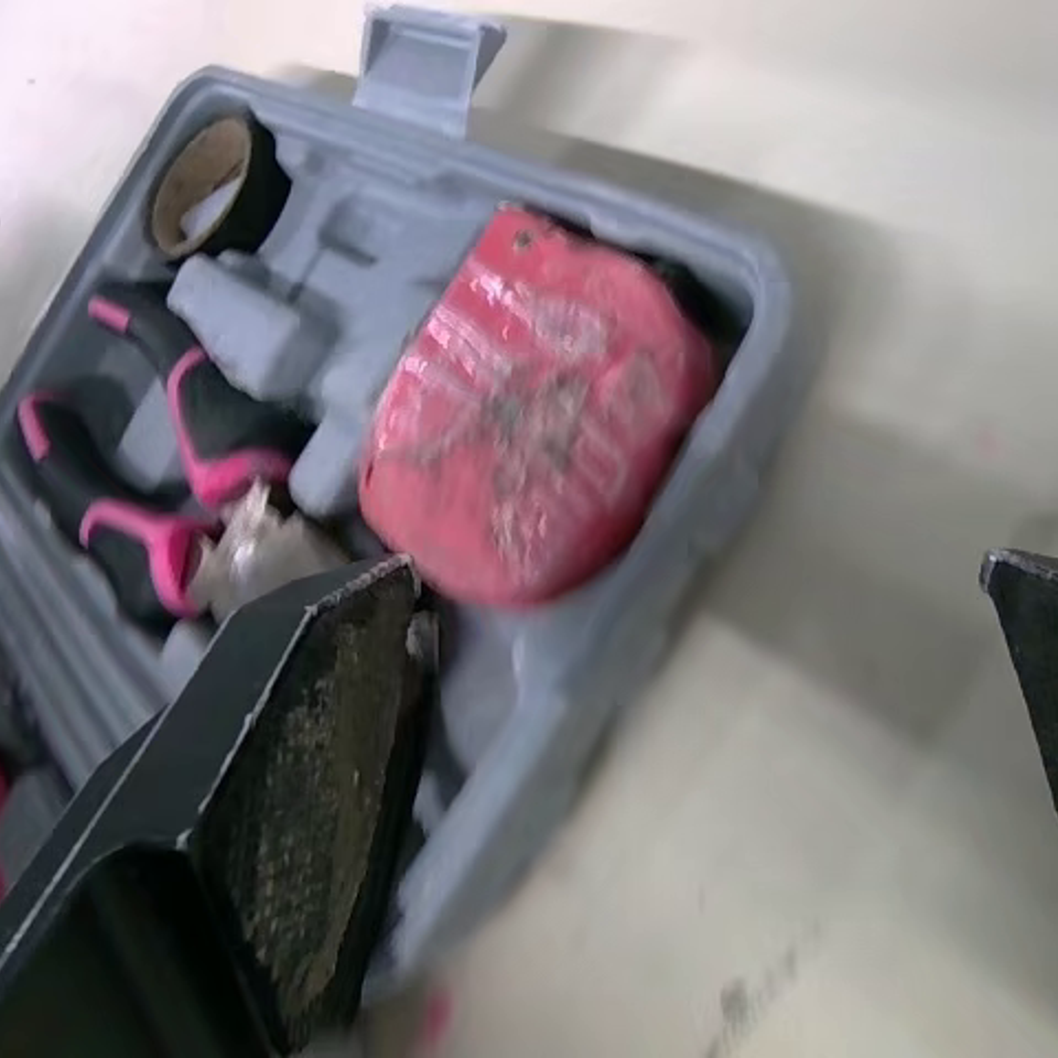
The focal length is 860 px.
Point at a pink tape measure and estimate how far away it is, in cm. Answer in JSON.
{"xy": [541, 408], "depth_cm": 12.7}
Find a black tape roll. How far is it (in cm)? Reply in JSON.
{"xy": [203, 184], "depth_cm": 20.6}
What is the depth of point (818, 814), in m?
0.106
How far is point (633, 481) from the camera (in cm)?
11.3
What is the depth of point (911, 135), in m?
0.121
